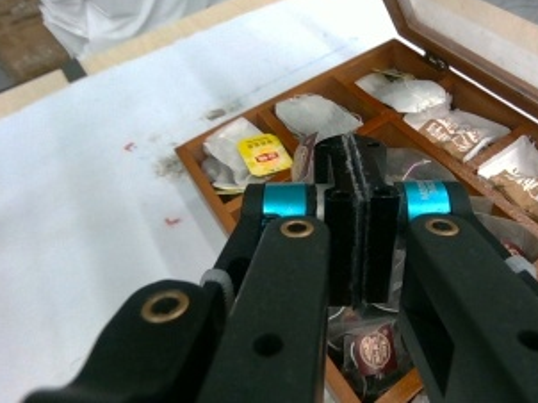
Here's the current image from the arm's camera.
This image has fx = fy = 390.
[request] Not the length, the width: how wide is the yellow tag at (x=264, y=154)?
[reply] Approximately 26 millimeters.
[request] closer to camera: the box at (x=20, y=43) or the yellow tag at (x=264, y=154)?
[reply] I'd say the yellow tag.
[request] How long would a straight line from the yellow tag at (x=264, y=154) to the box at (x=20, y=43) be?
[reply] Around 1684 millimeters, point to point.
